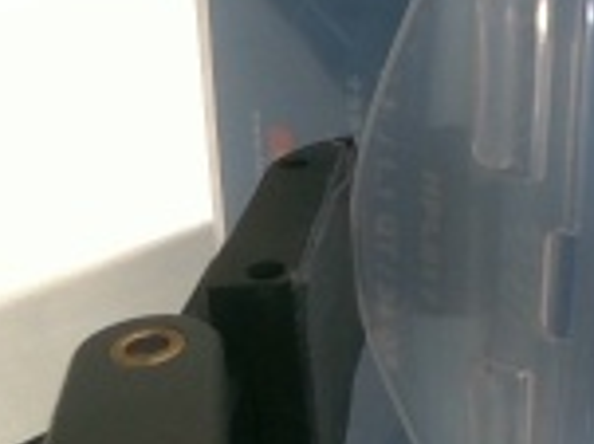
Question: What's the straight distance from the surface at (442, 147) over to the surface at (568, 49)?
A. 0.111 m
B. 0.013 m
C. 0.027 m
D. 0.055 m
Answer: C. 0.027 m

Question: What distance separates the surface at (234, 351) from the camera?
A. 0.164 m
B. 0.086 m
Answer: B. 0.086 m

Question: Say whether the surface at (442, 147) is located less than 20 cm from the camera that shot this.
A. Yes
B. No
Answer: A. Yes

